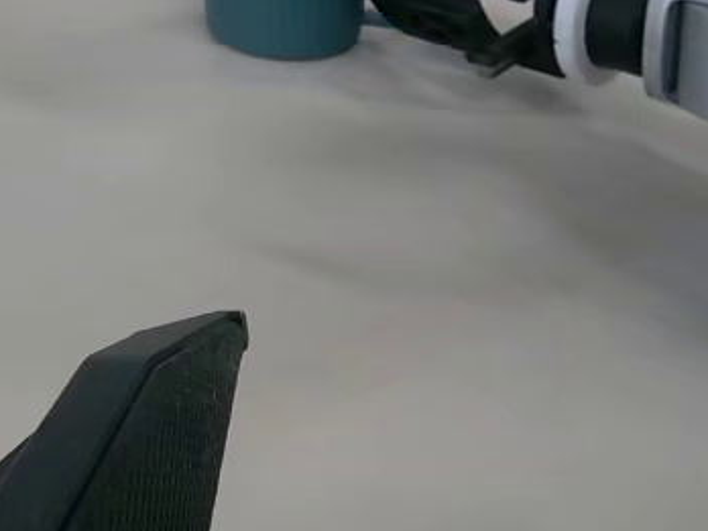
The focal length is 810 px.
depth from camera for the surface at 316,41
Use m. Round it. ~0.38 m.
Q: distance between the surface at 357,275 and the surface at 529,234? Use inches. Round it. ~3 in.
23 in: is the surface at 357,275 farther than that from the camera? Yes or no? No.
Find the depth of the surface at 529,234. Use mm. ~287 mm.
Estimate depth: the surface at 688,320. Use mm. ~255 mm.
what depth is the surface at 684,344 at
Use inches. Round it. ~10 in.
